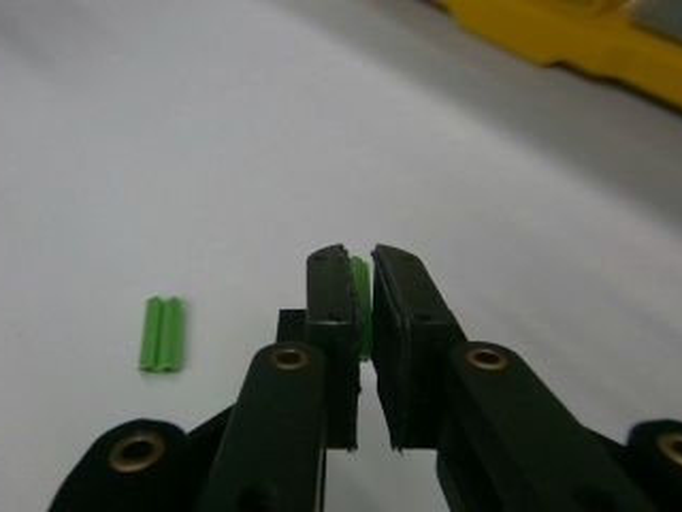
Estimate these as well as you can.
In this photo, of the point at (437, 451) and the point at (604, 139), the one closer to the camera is the point at (437, 451).
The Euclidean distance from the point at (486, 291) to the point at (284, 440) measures 11.5 cm.
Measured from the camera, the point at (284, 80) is 22.0 cm away.
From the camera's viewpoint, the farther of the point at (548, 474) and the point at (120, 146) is the point at (120, 146).
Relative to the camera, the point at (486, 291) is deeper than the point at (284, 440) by 10.0 cm.
